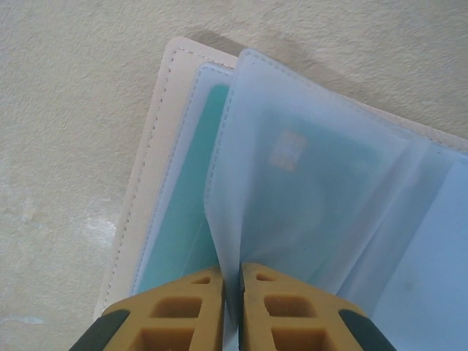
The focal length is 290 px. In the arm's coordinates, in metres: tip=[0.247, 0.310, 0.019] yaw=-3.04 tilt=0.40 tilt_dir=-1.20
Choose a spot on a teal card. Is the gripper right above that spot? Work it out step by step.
Teal card: pixel (192, 198)
Spot straight below the gripper: (234, 277)
Offset right in the image ≈ -0.014 m
Offset up in the image ≈ 0.026 m
Image right, in the arm's axes = (cos(yaw), sin(yaw)) = (cos(-3.04), sin(-3.04)) = (-0.995, -0.101)
Image up, in the arm's axes = (-sin(yaw), cos(yaw)) = (0.101, -0.995)
Move = offset right × image right + offset up × image up = -0.014 × (-0.995, -0.101) + 0.026 × (0.101, -0.995) = (0.017, -0.024) m
New position = tip + move = (0.247, 0.310) + (0.017, -0.024) = (0.264, 0.286) m
Distance to move = √(0.017² + (-0.024)²) = 0.029 m
Lined up (within 0.02 m)? 0.029 ≥ 0.02, so no
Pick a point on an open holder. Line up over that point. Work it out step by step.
Open holder: pixel (164, 118)
Spot straight below the gripper: (234, 277)
Offset right in the image ≈ -0.024 m
Offset up in the image ≈ 0.052 m
Image right, in the arm's axes = (cos(yaw), sin(yaw)) = (cos(-3.04), sin(-3.04)) = (-0.995, -0.101)
Image up, in the arm's axes = (-sin(yaw), cos(yaw)) = (0.101, -0.995)
Move = offset right × image right + offset up × image up = -0.024 × (-0.995, -0.101) + 0.052 × (0.101, -0.995) = (0.029, -0.049) m
New position = tip + move = (0.247, 0.310) + (0.029, -0.049) = (0.276, 0.261) m
Distance to move = √(0.029² + (-0.049)²) = 0.057 m
Lined up before the move (within 0.02 m)? 0.057 ≥ 0.02, so no
